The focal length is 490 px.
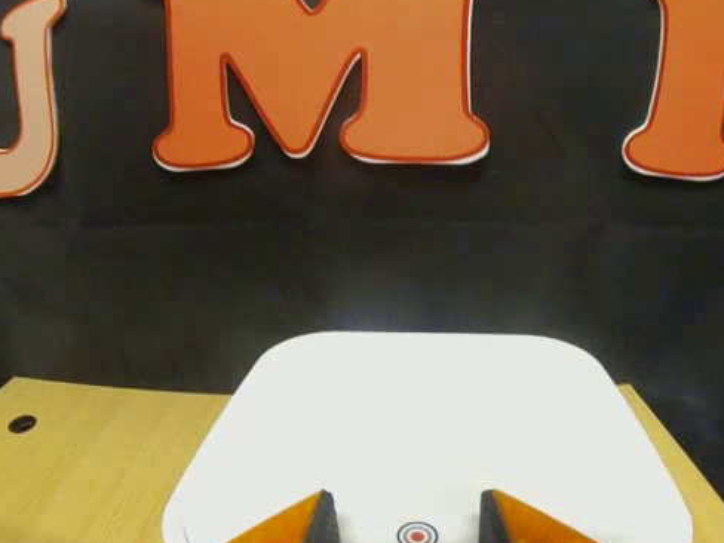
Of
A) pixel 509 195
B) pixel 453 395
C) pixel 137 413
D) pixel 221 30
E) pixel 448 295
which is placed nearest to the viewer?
pixel 453 395

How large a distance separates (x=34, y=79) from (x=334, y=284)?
51.1 cm

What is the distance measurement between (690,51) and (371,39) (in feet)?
1.162

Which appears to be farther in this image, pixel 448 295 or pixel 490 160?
pixel 448 295

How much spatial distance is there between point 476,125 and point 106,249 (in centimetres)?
49.8

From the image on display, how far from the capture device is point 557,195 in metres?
0.496

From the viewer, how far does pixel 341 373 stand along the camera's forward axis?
0.286 m

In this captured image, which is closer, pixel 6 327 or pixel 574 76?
pixel 574 76

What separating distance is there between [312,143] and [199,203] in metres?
0.160

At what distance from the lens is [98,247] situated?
581mm

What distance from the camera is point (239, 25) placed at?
0.421 metres

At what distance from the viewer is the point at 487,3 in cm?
39.4

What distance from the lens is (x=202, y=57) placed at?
1.446 feet

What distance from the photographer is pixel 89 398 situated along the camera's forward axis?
697 millimetres

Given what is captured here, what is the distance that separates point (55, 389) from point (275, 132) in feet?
2.168

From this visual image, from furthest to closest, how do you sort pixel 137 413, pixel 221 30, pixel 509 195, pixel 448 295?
pixel 137 413 → pixel 448 295 → pixel 509 195 → pixel 221 30

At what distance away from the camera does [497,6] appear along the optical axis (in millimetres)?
395

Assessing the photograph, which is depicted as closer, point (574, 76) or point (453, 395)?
point (453, 395)

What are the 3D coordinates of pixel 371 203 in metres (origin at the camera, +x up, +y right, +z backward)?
(0.084, 0.010, -0.518)

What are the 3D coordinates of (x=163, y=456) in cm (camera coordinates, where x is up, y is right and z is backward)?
(-27.4, -27.2, -55.8)

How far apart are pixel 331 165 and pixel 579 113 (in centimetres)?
27.4

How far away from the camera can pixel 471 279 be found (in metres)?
0.558

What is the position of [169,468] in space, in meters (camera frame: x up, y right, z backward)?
(-0.282, -0.255, -0.534)
